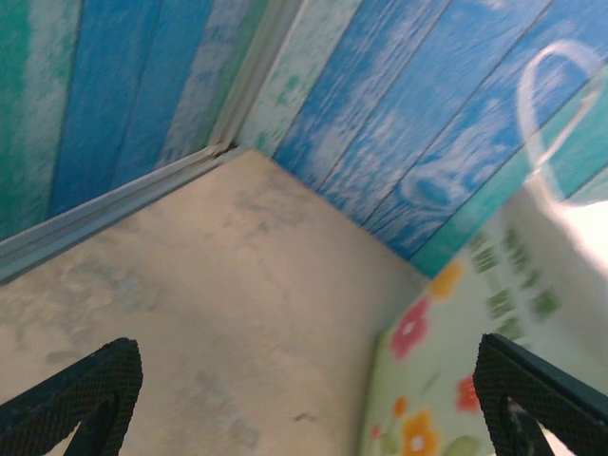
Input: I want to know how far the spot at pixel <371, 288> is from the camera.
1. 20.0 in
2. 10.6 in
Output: 1
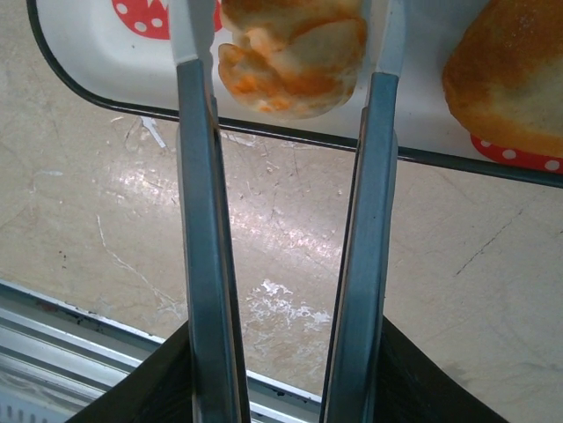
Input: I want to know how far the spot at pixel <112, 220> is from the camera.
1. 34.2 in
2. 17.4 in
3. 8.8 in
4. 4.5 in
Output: 3
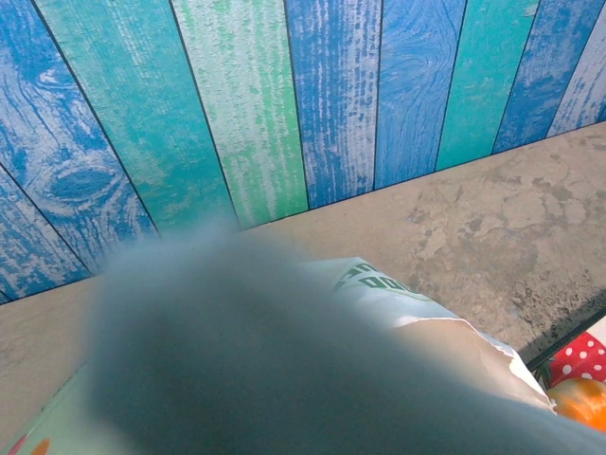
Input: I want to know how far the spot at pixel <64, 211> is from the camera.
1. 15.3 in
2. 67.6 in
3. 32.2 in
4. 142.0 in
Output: 1
